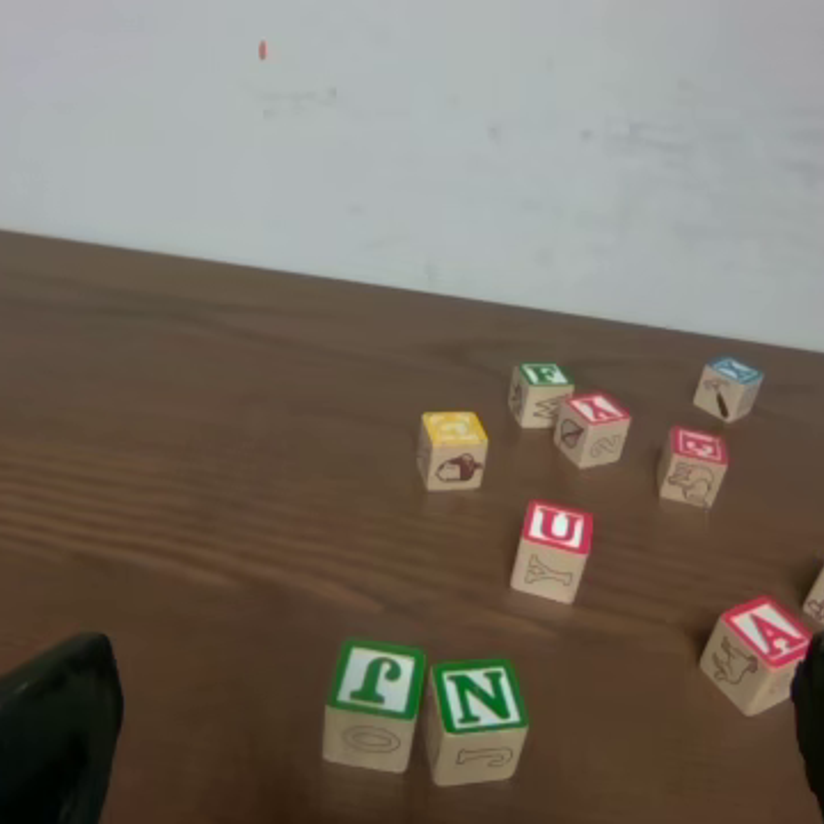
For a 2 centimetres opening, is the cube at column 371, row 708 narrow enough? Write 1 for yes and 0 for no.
0
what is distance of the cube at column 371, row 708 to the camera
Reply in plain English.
It's about 24.4 centimetres away.
